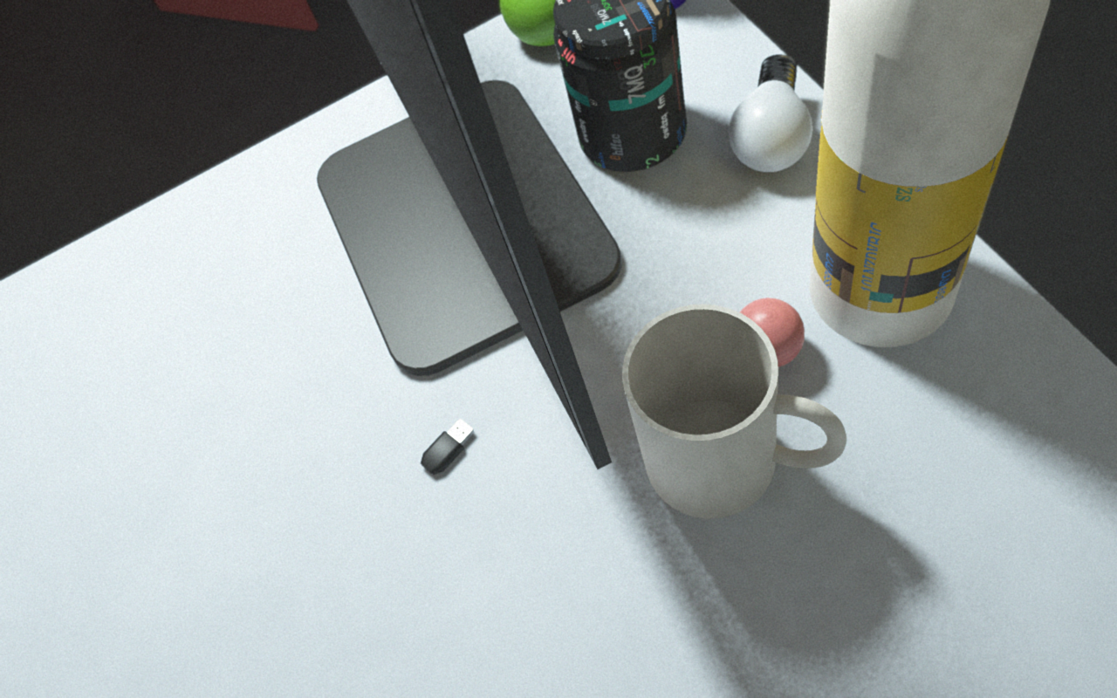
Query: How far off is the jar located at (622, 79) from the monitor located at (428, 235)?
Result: 17.7 centimeters
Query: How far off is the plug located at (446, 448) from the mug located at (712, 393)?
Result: 16.7 centimeters
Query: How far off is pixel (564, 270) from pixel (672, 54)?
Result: 15.5 centimeters
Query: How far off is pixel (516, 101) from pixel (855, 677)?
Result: 46.5 centimeters
